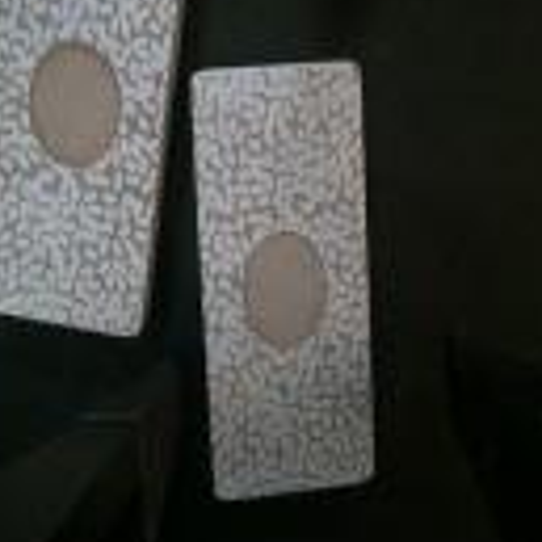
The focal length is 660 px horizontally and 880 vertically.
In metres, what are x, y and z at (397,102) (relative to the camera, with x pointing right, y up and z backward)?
(0.030, 0.029, -0.153)

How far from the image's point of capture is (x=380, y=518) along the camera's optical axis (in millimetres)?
157

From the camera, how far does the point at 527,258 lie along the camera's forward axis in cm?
15.8

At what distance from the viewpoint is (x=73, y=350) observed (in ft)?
0.491

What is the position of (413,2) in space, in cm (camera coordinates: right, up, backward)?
(3.3, 4.7, -15.2)

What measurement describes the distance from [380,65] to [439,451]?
7.1cm

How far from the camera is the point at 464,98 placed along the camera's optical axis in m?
0.154

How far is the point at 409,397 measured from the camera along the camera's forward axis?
156 millimetres

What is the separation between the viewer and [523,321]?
0.520 ft

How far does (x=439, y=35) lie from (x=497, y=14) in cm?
1.5

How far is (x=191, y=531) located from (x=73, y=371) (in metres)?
0.039

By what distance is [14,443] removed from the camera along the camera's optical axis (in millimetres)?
150

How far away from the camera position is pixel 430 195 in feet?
0.508

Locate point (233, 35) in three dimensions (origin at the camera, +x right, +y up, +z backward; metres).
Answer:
(-0.008, 0.040, -0.148)

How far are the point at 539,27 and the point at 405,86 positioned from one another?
0.035 meters

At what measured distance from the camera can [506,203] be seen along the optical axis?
15.6 centimetres
